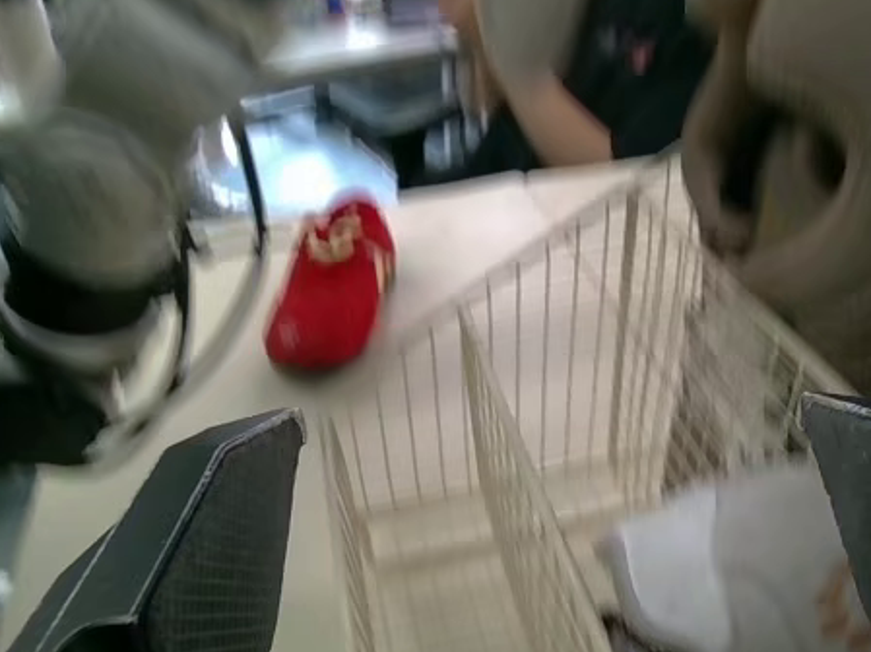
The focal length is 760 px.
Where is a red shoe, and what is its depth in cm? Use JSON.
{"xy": [321, 326], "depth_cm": 51.2}
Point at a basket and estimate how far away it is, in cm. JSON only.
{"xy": [443, 488], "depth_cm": 42.8}
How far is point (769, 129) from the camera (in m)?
0.216
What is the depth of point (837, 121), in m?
0.172
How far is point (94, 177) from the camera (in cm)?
23.8
